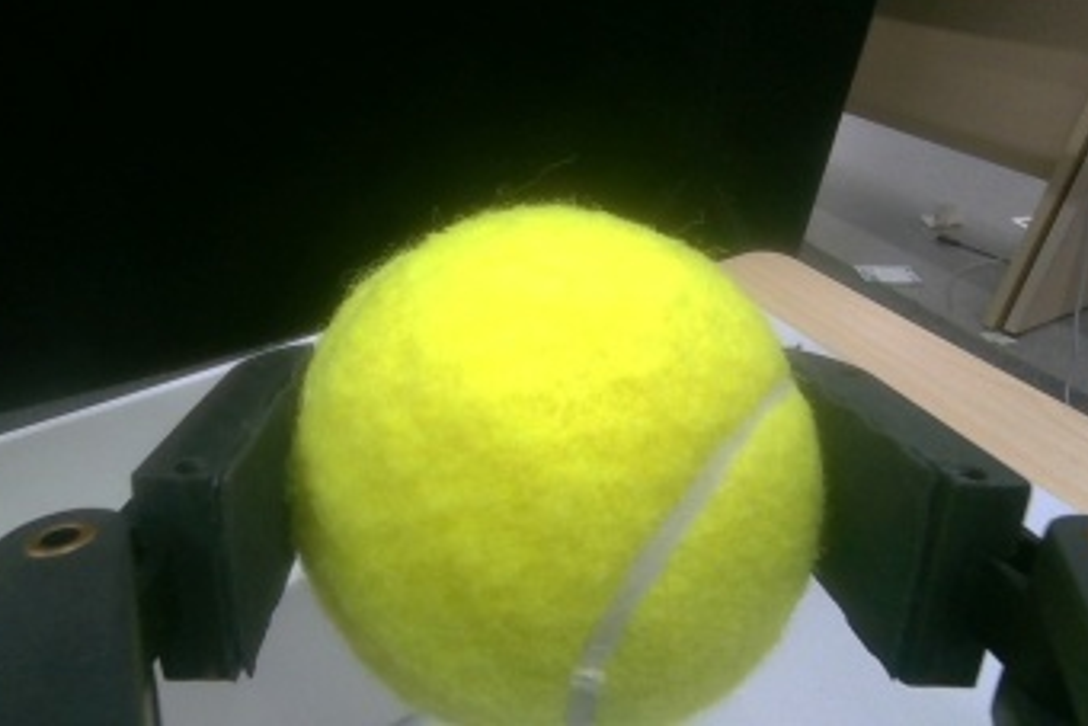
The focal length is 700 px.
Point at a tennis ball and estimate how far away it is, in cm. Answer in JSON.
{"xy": [555, 497], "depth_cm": 6.4}
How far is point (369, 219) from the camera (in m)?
1.20
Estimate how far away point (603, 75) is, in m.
1.20
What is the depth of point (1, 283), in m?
1.04
